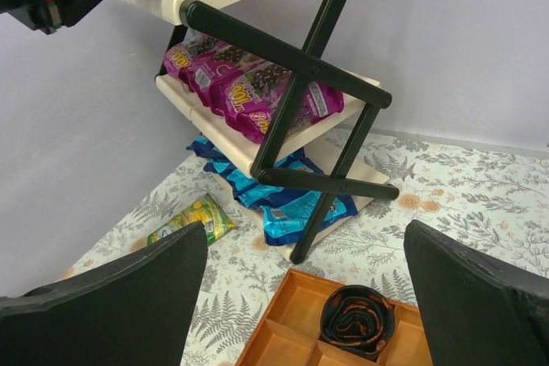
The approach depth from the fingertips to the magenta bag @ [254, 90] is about 13 inches.
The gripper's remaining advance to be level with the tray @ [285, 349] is 2 inches.
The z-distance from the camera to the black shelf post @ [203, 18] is 13 inches.
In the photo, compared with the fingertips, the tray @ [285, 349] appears lower.
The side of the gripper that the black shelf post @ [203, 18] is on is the left.
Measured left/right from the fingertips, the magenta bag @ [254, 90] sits 3 inches to the left.
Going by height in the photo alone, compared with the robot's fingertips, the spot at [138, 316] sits lower.
